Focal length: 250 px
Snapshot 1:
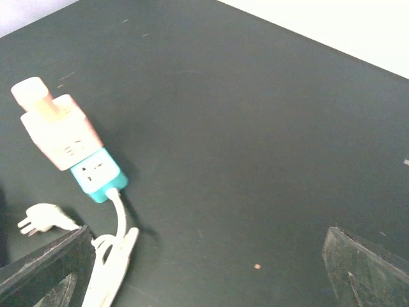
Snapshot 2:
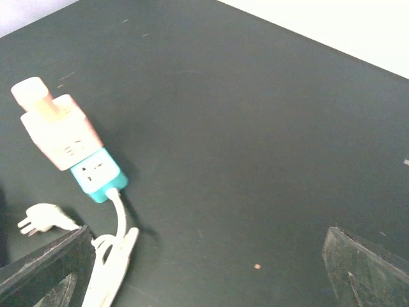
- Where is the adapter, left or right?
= left
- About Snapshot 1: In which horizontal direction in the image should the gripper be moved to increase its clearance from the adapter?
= right
